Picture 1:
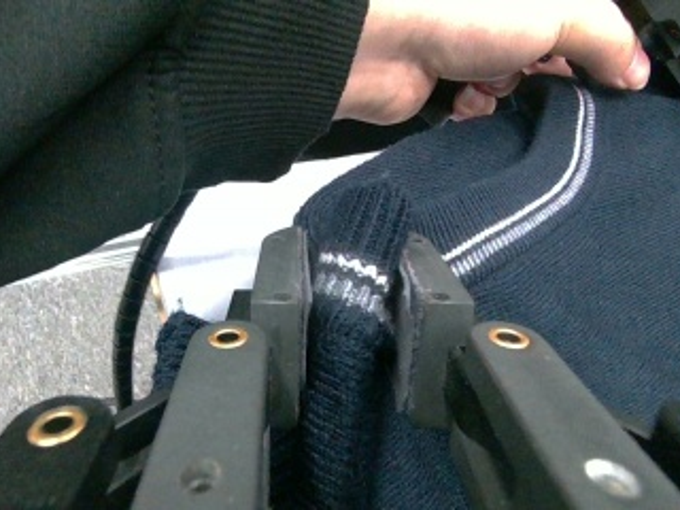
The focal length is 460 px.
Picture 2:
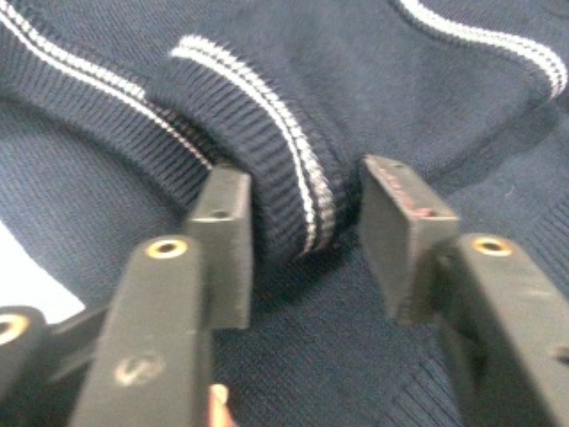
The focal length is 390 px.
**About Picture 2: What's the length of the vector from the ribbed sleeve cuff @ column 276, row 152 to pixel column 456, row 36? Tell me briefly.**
Looks like 0.106 metres.

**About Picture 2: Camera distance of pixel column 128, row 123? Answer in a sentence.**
It's about 0.109 metres away.

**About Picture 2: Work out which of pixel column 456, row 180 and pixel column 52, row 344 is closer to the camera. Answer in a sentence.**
The closer one is pixel column 52, row 344.

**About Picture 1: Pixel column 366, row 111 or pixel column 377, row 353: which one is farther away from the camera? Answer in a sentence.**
Pixel column 366, row 111 sits farther back.

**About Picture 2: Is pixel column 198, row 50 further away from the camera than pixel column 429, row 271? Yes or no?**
yes

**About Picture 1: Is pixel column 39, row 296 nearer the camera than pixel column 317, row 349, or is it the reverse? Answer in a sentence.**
Pixel column 317, row 349 sits closer.

